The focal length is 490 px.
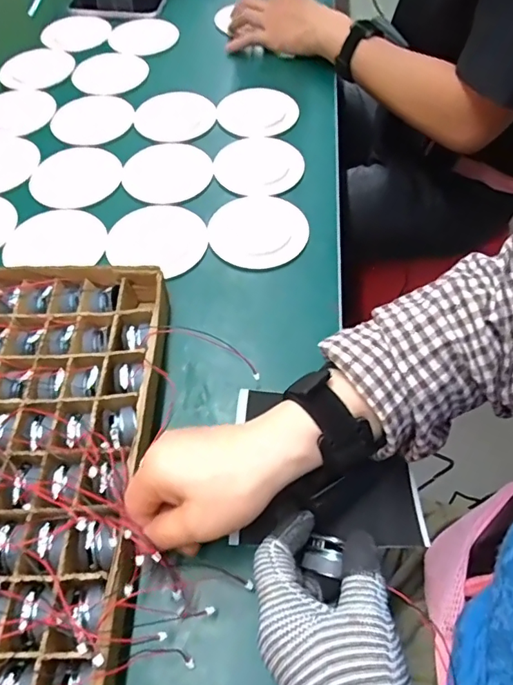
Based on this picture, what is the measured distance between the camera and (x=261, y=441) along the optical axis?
29.0cm

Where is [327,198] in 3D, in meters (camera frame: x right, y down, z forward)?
(0.076, -0.156, 0.527)

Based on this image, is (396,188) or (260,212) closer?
(260,212)

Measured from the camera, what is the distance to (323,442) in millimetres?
288

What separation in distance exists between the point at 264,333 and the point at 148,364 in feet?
0.39

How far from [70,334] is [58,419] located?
8.1cm

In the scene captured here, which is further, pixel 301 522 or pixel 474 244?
pixel 474 244

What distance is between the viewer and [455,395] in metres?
0.29

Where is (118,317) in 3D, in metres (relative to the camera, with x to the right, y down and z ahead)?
(-0.114, -0.021, 0.405)

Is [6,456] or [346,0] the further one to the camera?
[346,0]

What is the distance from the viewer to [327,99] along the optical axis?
24.68 inches

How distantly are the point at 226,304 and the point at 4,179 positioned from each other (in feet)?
1.03

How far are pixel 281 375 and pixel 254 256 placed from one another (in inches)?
5.35

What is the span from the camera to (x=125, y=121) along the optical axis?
612 millimetres

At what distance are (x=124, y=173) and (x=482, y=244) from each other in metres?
0.59

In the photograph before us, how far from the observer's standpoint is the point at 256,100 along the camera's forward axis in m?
0.63

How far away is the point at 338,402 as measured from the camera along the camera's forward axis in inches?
11.55

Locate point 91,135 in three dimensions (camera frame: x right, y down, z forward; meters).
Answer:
(-0.204, -0.256, 0.604)

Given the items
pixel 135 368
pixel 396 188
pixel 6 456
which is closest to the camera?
pixel 6 456

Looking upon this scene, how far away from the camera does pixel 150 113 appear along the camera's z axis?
24.30 inches

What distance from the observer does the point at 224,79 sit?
687mm

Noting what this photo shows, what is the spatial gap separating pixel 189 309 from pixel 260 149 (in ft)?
0.81

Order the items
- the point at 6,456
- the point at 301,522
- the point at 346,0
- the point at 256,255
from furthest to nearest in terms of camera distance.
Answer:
the point at 346,0
the point at 256,255
the point at 6,456
the point at 301,522
